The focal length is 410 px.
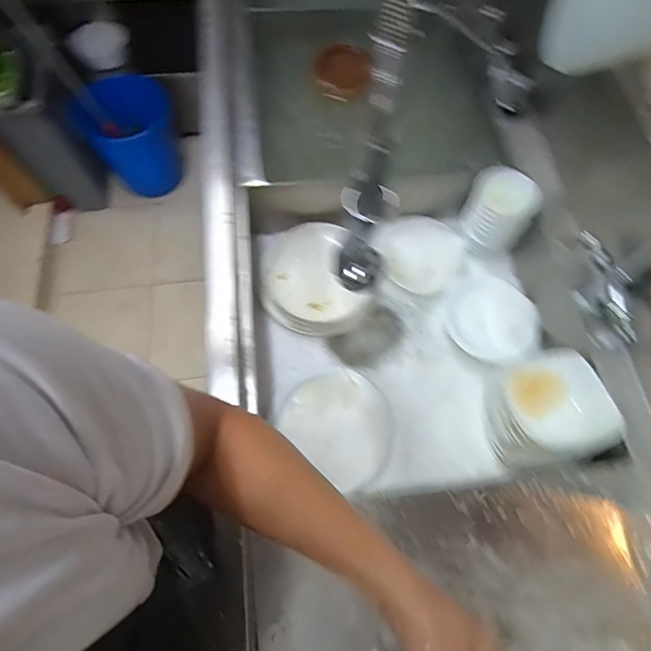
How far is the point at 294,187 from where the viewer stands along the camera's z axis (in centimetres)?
80.2

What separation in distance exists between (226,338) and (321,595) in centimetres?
37.5

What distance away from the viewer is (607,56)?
1.960 feet

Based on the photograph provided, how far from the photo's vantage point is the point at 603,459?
614mm

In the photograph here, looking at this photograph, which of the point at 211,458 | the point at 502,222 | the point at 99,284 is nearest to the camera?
the point at 211,458

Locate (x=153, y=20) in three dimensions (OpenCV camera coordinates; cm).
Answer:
(-59.2, -105.2, 140.4)

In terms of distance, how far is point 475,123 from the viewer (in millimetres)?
870

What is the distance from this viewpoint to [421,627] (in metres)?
0.346

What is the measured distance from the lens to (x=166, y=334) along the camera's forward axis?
1625 mm

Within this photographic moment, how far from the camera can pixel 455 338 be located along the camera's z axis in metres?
0.794

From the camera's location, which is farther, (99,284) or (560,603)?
(99,284)

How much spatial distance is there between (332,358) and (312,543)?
469mm

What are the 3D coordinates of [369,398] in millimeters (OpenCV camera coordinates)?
(82, 137, 765)

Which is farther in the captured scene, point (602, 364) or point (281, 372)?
point (281, 372)

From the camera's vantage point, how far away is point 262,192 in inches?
31.02

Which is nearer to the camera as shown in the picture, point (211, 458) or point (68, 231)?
point (211, 458)

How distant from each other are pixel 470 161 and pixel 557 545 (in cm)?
69.1

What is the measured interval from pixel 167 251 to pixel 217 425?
1310mm

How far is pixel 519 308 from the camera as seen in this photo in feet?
2.509

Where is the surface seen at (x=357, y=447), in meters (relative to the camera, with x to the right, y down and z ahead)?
(0.058, 0.222, 0.741)

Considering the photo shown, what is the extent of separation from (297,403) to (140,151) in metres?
1.299

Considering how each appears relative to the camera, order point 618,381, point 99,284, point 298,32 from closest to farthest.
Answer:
point 618,381 → point 298,32 → point 99,284

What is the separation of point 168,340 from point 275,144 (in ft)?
3.571
